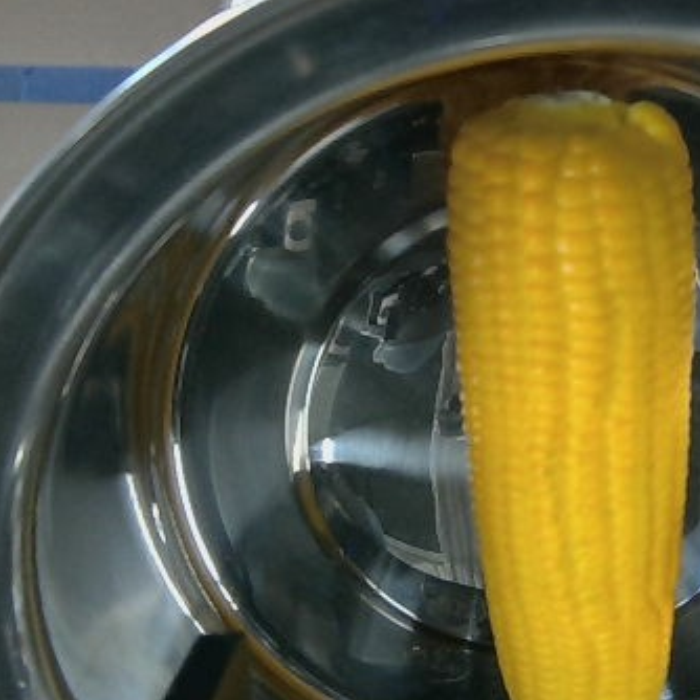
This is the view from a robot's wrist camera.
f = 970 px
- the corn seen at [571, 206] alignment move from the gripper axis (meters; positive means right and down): [0.008, -0.073]
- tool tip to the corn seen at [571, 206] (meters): 0.078
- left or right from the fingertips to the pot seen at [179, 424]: left
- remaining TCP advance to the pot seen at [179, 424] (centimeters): 8.0
